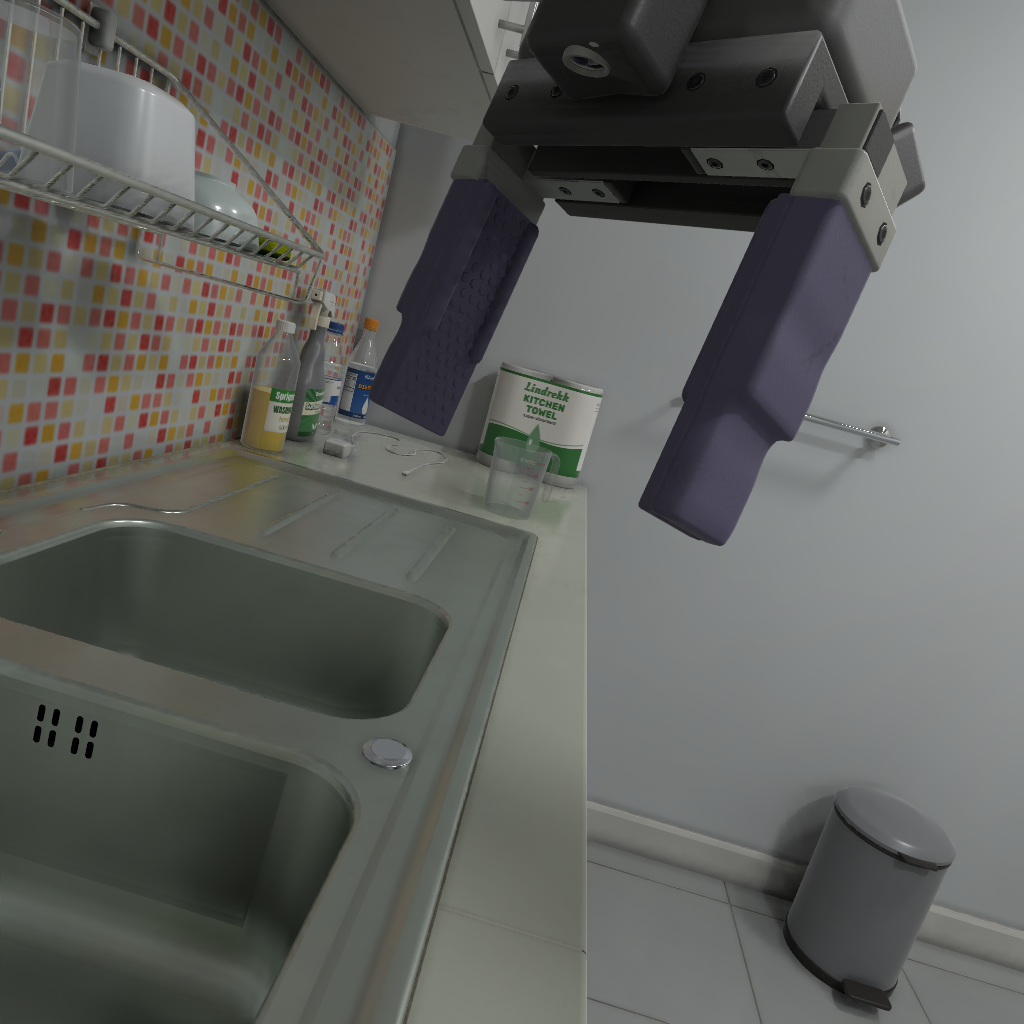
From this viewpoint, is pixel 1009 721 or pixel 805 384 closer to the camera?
pixel 805 384

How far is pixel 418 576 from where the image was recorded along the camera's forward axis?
2.811ft

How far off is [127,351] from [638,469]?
44.12 inches

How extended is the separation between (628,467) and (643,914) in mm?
1004

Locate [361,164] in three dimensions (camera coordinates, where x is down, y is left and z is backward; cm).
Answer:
(-67.0, 29.0, -146.3)

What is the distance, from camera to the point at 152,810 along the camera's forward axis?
0.493 m

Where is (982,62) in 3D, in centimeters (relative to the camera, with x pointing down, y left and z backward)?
(-89.2, -93.3, -150.5)

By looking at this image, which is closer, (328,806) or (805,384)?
(805,384)

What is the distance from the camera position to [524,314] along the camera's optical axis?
1.685m

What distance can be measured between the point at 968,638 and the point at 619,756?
84.9 centimetres

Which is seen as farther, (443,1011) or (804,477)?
(804,477)

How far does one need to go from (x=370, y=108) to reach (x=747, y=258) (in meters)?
1.413

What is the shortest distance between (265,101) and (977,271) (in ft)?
4.645

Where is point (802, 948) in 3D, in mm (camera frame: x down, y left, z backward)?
(969, -645, -1685)

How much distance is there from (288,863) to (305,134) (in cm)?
109.3

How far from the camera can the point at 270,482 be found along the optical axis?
1076 millimetres

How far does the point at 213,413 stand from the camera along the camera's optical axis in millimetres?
1151

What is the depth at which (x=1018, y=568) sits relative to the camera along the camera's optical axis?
169.0 centimetres

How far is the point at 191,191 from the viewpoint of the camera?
594 millimetres

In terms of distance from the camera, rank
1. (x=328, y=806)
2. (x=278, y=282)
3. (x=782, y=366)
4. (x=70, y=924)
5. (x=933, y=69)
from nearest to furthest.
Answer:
(x=782, y=366) → (x=328, y=806) → (x=70, y=924) → (x=278, y=282) → (x=933, y=69)

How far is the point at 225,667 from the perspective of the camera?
827 mm

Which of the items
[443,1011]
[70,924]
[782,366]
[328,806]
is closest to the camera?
[782,366]

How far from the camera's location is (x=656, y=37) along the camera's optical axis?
16.8 centimetres
